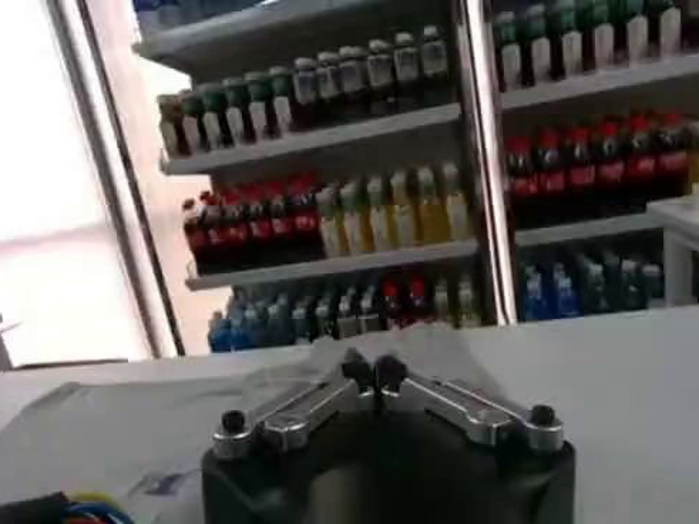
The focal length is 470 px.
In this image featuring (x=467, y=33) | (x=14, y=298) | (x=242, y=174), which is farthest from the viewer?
(x=14, y=298)

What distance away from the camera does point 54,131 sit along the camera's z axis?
2.15 m

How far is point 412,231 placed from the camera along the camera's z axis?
1.30m

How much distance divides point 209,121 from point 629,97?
4.058 ft

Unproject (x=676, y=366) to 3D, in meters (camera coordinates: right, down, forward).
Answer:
(0.287, 0.091, 0.400)

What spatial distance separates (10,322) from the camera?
8.169ft

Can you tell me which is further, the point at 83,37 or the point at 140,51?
the point at 83,37

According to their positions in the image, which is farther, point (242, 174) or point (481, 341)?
point (242, 174)

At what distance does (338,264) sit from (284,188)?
0.921 ft

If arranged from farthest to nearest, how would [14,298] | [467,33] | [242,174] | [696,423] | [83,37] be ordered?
1. [14,298]
2. [83,37]
3. [242,174]
4. [467,33]
5. [696,423]

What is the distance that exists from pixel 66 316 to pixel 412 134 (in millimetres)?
1977

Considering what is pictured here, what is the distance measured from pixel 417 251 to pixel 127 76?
1475 millimetres

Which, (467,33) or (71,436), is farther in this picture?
(467,33)

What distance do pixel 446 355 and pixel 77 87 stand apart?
2.15 meters

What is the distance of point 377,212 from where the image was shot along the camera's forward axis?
1.31m

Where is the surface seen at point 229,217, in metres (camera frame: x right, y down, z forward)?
(-0.355, -0.133, 1.414)

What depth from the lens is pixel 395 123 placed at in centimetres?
124.8

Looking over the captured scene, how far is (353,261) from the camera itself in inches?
52.48

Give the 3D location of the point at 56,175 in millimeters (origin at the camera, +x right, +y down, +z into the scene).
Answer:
(-1355, -397, 2205)

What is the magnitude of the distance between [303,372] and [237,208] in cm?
96.0

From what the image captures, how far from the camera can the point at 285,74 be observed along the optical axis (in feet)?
4.37

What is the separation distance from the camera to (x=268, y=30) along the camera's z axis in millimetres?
1331

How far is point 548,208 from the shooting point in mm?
1250
